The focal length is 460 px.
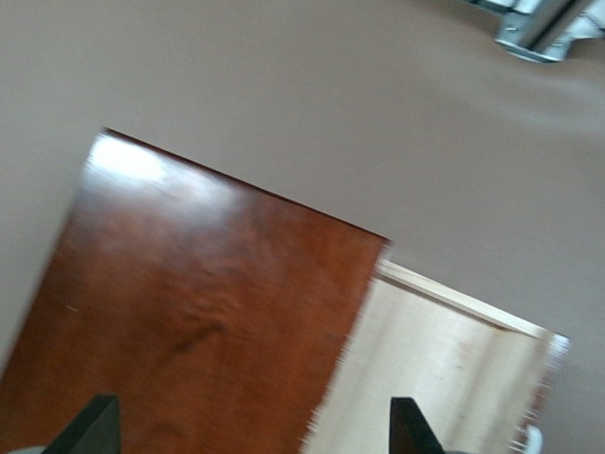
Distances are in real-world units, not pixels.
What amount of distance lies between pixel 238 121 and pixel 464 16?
12.47 inches

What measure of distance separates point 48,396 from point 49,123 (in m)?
0.40

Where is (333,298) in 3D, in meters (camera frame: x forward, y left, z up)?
(0.358, -0.024, -0.056)

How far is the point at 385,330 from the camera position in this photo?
438 mm

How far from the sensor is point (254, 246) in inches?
14.43

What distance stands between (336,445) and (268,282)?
0.605 feet

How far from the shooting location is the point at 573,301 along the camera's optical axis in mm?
553

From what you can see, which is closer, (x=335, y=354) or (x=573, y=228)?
(x=335, y=354)

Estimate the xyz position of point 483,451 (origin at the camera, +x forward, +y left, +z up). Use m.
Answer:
(0.388, -0.153, -0.191)

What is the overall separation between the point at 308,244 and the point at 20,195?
1.505 feet

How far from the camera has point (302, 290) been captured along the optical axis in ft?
1.18

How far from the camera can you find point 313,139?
1.946 ft

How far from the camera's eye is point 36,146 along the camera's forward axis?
2.010ft

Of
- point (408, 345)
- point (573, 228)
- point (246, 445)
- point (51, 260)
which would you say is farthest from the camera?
point (573, 228)

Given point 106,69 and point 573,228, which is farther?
point 106,69

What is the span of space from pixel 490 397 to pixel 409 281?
0.13 meters

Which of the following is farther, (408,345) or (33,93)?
(33,93)

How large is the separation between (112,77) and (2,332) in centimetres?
37.0

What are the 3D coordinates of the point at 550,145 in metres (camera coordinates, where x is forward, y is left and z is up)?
(0.576, -0.302, 0.099)

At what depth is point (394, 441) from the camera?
144 mm

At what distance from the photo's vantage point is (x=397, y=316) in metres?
0.44

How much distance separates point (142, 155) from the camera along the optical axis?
381mm

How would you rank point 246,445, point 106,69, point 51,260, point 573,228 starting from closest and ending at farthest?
point 246,445
point 51,260
point 573,228
point 106,69
